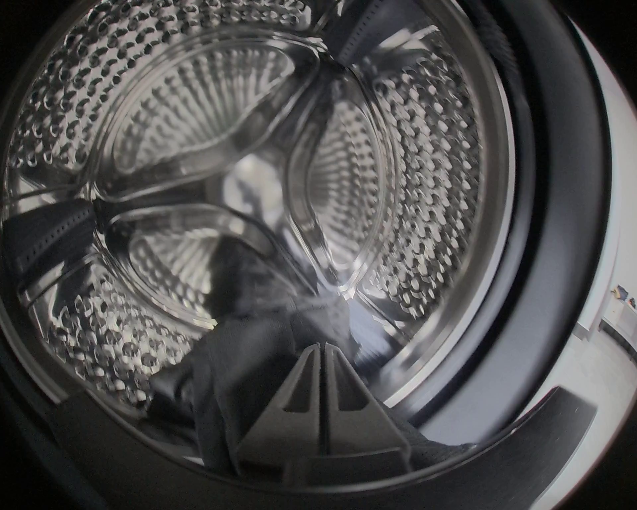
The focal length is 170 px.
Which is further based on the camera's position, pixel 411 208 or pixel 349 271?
pixel 349 271

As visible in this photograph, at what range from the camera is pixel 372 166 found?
0.31 metres

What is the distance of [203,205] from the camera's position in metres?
0.19

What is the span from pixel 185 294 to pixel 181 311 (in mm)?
36

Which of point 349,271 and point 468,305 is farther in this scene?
point 349,271

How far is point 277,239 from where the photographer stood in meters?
0.24

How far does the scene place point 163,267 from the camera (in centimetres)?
20.8

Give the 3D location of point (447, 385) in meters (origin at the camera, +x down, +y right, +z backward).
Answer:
(0.093, 0.092, -0.085)

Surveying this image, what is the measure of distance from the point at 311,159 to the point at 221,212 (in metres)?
0.14

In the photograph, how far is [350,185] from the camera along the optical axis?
1.137 feet

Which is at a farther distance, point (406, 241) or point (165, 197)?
point (406, 241)

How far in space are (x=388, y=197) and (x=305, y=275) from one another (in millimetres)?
211

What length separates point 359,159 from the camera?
0.32 m

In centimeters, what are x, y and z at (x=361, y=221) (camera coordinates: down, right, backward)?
(-6.7, 9.0, -34.8)

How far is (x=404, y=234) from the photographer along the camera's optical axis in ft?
0.91

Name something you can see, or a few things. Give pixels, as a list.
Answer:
- dark garment [246,359]

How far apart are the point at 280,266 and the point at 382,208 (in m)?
0.22

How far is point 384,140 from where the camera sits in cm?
25.7
